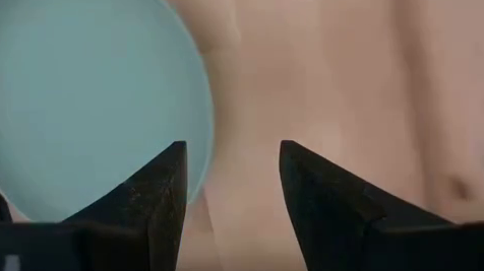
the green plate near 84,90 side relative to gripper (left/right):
left
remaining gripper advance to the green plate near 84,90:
136 millimeters
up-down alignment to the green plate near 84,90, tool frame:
down 26 millimeters
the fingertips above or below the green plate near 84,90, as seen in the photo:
below
